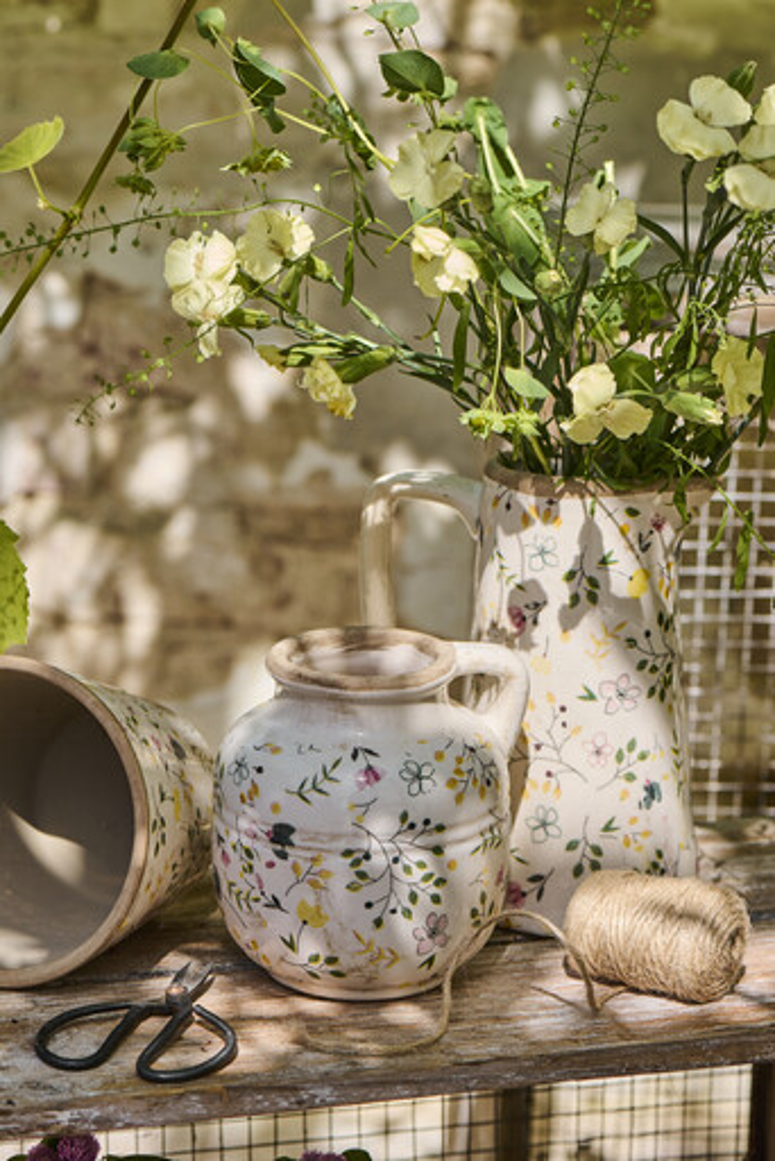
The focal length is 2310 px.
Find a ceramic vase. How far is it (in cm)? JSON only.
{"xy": [576, 665], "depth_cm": 124.0}
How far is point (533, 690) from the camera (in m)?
1.255
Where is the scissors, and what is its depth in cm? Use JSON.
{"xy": [159, 1041], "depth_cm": 115.9}
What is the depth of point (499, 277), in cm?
117.8
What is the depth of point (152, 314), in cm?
143.1
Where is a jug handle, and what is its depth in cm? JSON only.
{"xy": [384, 529], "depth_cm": 131.6}
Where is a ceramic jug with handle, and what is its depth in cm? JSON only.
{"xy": [368, 810], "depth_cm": 115.7}
